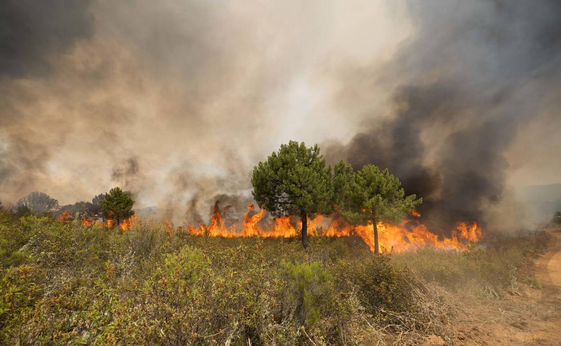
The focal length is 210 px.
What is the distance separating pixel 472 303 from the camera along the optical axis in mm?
9266

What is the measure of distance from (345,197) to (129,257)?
719 inches

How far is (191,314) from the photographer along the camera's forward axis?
118 inches

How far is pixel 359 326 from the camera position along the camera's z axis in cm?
527

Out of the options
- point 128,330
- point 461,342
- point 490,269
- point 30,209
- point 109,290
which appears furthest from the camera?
point 30,209

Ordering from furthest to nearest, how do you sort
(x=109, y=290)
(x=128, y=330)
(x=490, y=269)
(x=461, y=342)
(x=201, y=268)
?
(x=490, y=269)
(x=461, y=342)
(x=201, y=268)
(x=109, y=290)
(x=128, y=330)

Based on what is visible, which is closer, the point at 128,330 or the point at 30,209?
the point at 128,330

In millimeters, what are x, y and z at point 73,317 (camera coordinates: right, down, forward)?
(-2664, 1850, 2670)

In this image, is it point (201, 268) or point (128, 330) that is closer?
point (128, 330)

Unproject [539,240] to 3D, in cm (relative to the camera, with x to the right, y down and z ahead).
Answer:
(2574, 673, 2069)

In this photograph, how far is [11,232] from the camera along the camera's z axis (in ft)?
21.4

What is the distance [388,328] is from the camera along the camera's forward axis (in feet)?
20.9

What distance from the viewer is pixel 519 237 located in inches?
873

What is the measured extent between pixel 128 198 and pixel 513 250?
4408 cm

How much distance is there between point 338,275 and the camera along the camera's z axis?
25.2 ft

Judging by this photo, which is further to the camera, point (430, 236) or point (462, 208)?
point (462, 208)

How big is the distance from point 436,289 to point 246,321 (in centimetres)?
852

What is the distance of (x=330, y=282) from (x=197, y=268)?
11.0 ft

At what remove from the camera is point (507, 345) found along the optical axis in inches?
225

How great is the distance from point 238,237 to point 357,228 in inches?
614

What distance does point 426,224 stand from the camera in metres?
28.0

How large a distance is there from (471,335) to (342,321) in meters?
4.25

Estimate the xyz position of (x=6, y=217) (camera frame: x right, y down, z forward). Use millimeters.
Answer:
(-13344, 2157, 10125)
